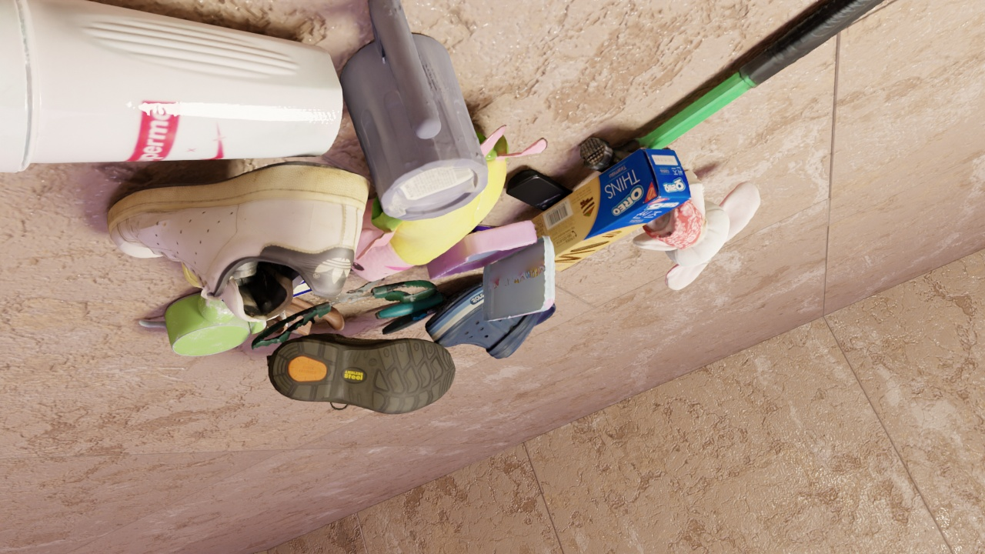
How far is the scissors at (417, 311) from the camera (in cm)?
96.2
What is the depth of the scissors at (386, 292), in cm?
78.1
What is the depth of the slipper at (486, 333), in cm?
99.7
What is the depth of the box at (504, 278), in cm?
76.1
